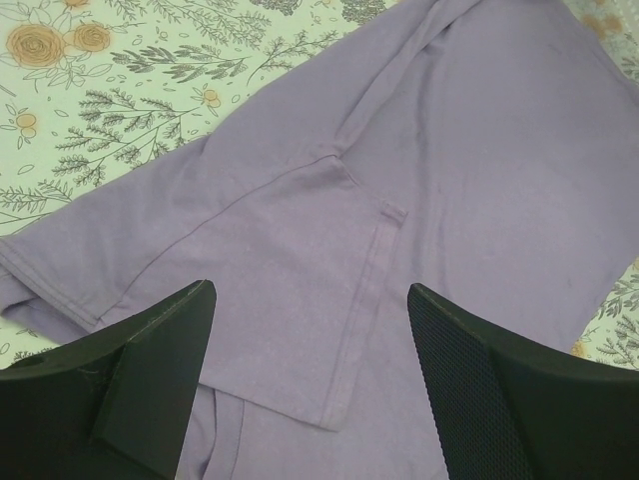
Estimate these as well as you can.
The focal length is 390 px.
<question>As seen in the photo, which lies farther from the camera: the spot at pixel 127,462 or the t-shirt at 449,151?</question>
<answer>t-shirt at 449,151</answer>
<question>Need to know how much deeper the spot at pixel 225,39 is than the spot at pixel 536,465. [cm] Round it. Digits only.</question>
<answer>28</answer>
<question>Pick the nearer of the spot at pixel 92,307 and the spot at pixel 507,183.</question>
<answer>spot at pixel 92,307</answer>
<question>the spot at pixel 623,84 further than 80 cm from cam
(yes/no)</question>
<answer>No</answer>
